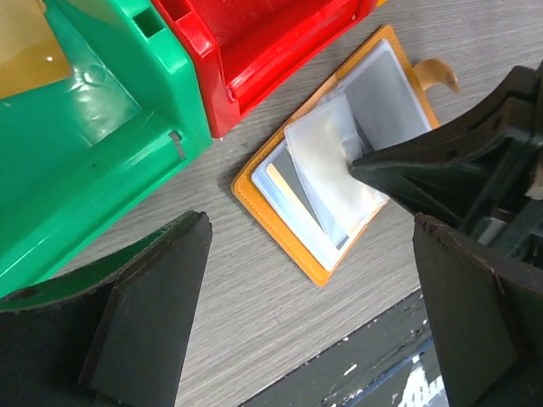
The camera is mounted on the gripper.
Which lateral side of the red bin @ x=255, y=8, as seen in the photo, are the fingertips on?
Right
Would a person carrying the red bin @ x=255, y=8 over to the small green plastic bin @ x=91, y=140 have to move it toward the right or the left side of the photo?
Left
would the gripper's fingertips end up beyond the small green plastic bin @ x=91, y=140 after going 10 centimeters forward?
Yes
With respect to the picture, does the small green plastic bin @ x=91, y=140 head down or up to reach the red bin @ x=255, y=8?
Up
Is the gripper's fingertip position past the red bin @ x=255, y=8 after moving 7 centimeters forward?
No
